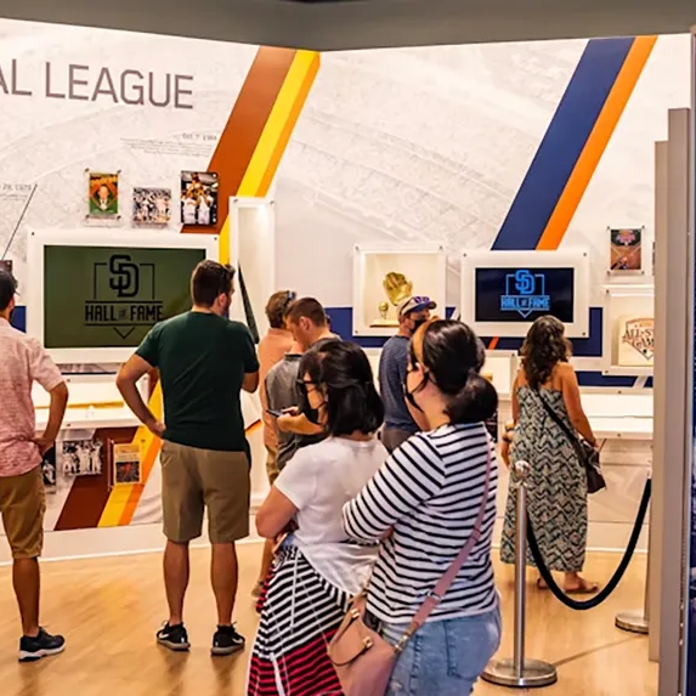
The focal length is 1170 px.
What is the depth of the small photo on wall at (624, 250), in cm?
737.1
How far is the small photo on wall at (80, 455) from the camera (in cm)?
706.6
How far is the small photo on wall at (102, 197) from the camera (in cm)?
710.9
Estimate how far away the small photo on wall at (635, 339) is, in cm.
737.5
